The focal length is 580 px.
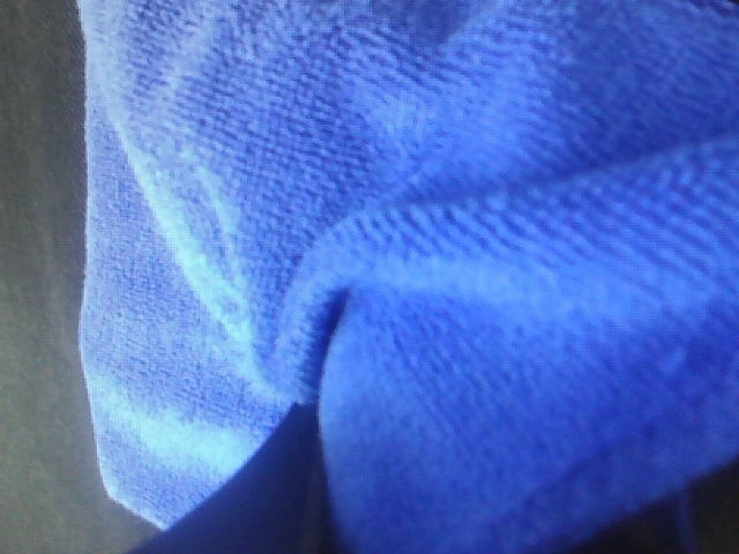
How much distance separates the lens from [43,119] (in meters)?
0.147

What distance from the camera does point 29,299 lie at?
0.590ft

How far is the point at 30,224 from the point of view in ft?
0.546

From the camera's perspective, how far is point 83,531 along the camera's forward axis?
0.674ft

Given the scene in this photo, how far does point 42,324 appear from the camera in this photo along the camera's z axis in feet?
0.589

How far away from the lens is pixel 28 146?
15.5 centimetres

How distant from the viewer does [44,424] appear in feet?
0.652

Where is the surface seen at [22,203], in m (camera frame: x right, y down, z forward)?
(-0.099, -0.015, 0.166)

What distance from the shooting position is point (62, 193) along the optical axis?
0.152 meters

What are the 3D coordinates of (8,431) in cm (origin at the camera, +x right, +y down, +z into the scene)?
(-13.5, 6.5, 21.9)

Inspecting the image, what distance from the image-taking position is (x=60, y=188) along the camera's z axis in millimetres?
152

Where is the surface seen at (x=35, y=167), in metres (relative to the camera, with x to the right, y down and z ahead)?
(-0.090, -0.024, 0.156)
